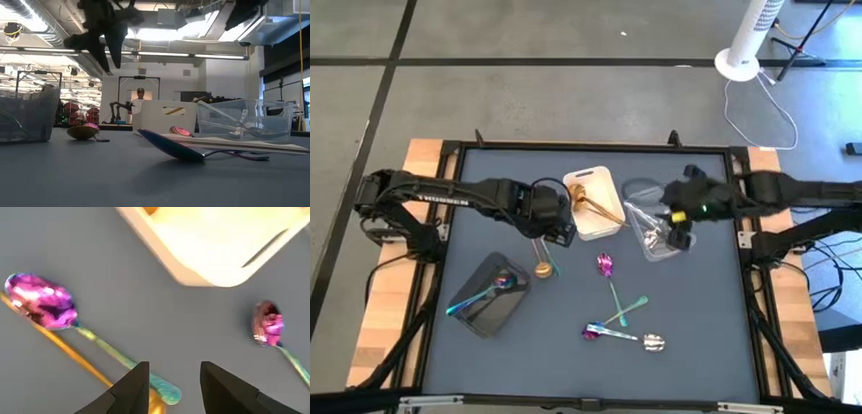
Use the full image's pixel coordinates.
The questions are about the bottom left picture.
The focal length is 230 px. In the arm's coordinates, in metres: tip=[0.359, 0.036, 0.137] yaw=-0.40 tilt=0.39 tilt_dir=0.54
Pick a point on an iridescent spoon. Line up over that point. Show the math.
Iridescent spoon: at (42, 302)
Where the gripper would land: (131, 343)
Offset right in the image ≈ -0.082 m
Offset up in the image ≈ 0.039 m
Image right, in the arm's axes = (cos(yaw), sin(yaw)) = (cos(-0.40), sin(-0.40)) = (0.921, -0.389)
Image up, in the arm's axes = (-sin(yaw), cos(yaw)) = (0.389, 0.921)
Move = offset right × image right + offset up × image up = -0.082 × (0.921, -0.389) + 0.039 × (0.389, 0.921) = (-0.060, 0.068) m
New position = tip + move = (0.359, 0.036) + (-0.060, 0.068) = (0.299, 0.104) m
Length of the move = √((-0.060)² + 0.068²) = 0.091 m
Already lined up (within 0.02 m)? 0.091 ≥ 0.02, so no
